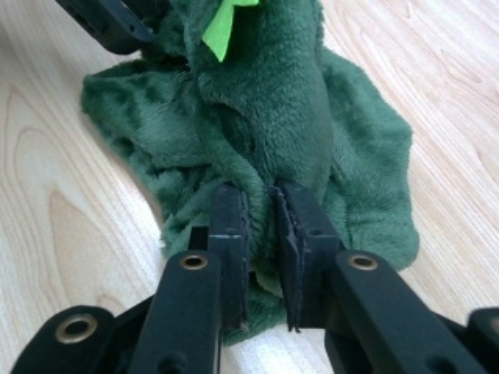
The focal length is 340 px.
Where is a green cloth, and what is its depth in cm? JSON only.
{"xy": [268, 116], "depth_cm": 9.9}
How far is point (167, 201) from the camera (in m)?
0.157
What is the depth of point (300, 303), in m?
0.076
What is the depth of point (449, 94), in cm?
23.2
